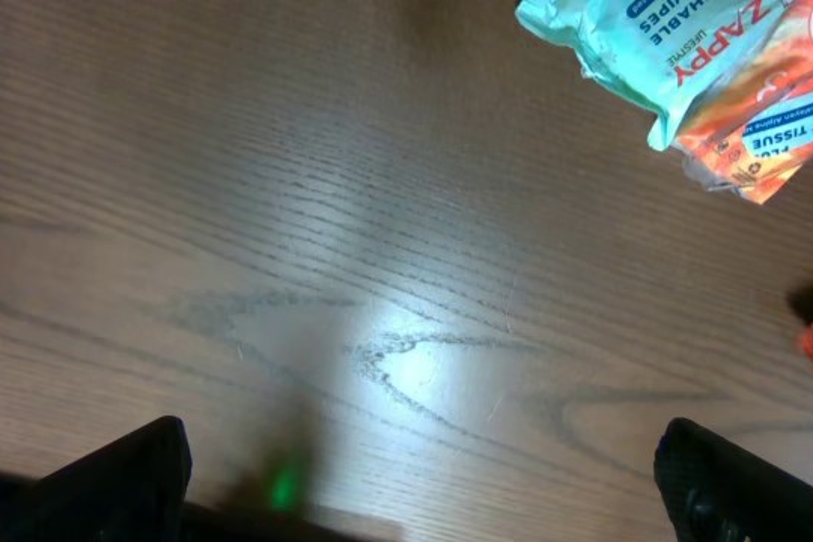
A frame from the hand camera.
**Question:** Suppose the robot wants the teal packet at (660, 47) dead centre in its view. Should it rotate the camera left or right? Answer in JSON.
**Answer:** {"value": "right"}

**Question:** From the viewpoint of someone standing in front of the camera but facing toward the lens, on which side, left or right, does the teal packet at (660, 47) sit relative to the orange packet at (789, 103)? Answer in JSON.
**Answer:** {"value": "right"}

